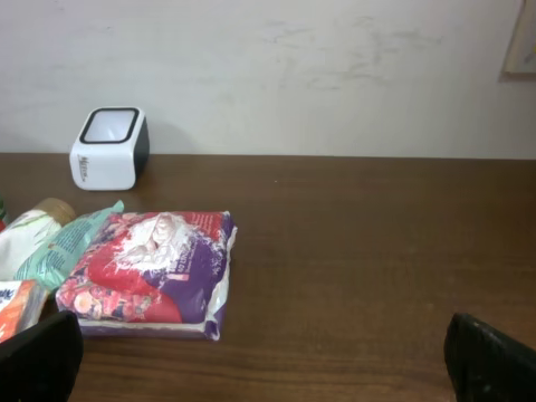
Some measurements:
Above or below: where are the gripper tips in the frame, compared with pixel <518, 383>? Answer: In the frame, the gripper tips are above pixel <518, 383>.
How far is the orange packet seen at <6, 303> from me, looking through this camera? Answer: It's about 0.269 metres away.
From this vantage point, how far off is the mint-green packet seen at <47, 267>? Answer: Around 0.303 metres.
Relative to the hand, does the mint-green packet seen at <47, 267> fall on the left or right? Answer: It's left for the mint-green packet seen at <47, 267>.
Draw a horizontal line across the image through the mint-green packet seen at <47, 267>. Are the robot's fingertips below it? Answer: Yes.
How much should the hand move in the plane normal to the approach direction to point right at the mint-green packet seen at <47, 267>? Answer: Move 0.179 metres left and 0.106 metres down.
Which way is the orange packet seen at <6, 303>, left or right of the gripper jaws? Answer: Left.
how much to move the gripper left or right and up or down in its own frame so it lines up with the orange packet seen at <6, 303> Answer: Go 0.191 metres left and 0.111 metres down.
